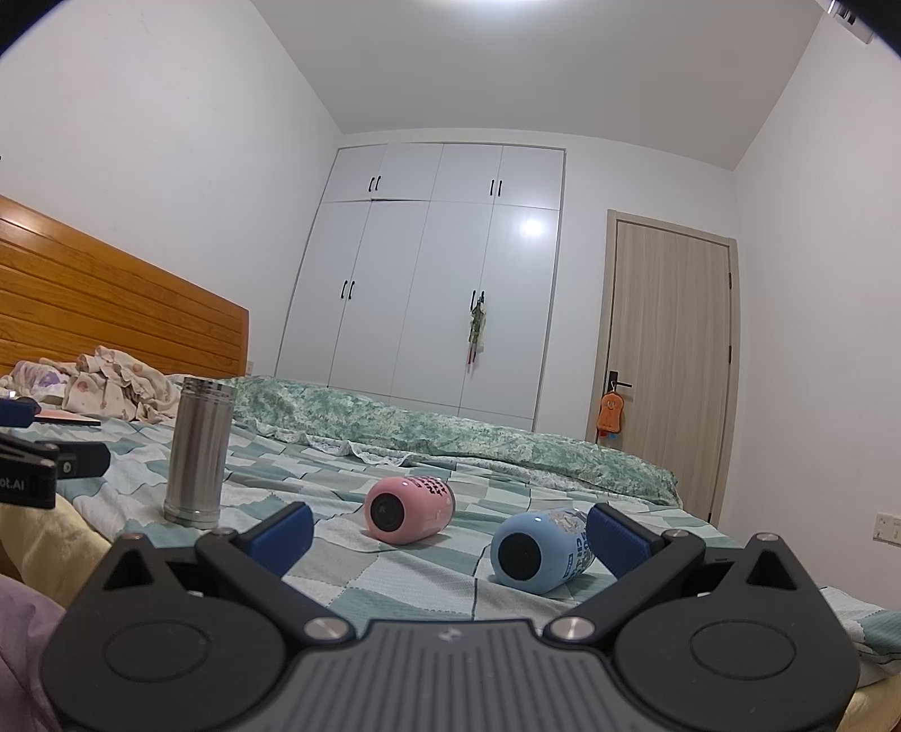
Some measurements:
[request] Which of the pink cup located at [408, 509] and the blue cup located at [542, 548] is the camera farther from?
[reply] the pink cup
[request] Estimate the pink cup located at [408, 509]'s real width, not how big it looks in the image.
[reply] 8.0cm
